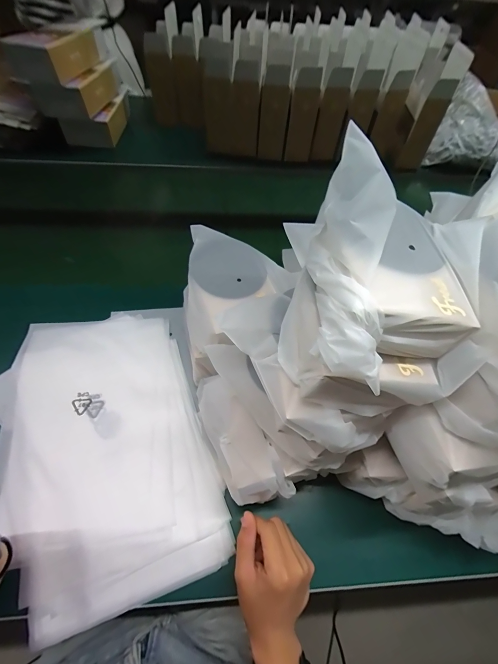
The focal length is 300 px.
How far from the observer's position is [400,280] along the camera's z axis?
0.685ft

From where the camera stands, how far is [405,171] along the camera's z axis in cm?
82.2

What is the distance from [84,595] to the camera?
1.033ft

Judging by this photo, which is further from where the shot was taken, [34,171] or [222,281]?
[34,171]

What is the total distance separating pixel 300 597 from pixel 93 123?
93.6cm

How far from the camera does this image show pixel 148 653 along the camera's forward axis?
0.35 meters

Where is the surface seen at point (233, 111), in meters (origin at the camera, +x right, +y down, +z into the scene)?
(-0.036, -0.522, 0.707)

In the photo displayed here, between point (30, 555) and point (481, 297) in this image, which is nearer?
point (481, 297)

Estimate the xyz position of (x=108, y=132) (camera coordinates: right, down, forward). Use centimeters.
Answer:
(-33.7, -47.8, 71.6)

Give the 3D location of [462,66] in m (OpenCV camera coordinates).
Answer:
(0.459, -0.570, 0.644)

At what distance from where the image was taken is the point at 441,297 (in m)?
0.21

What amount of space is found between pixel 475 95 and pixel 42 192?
113.1 cm

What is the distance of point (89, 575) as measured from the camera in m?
0.32

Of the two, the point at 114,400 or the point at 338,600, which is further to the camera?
the point at 338,600

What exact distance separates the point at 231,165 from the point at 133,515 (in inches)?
29.52

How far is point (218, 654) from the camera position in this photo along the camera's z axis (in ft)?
1.20

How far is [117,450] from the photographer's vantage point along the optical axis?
38.8 cm

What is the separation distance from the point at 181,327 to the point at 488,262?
39.8cm

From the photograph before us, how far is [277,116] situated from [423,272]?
67.5cm

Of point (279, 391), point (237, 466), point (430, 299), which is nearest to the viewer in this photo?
point (430, 299)

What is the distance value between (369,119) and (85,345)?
0.80 meters

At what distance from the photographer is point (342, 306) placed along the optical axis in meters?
0.20

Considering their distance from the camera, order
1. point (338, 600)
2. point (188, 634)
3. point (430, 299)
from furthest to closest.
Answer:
1. point (338, 600)
2. point (188, 634)
3. point (430, 299)
